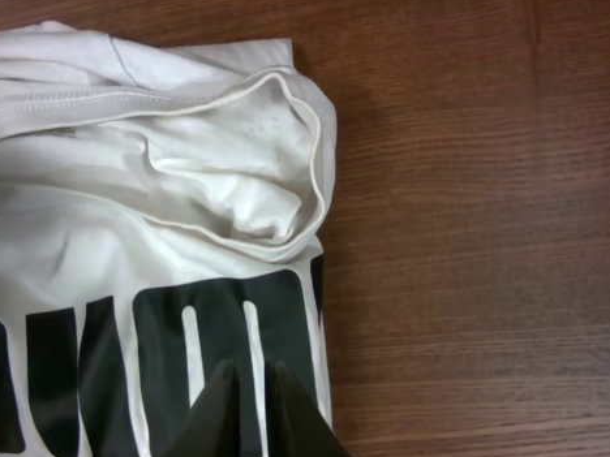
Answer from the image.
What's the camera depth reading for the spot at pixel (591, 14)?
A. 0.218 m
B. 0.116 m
A

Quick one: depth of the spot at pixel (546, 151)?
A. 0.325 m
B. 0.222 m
B

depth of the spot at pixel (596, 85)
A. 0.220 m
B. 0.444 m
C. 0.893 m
A

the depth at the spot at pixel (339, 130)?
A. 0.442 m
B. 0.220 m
B

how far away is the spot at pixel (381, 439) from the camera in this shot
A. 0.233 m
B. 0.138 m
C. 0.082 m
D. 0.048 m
A

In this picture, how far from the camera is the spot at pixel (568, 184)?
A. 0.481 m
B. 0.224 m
B

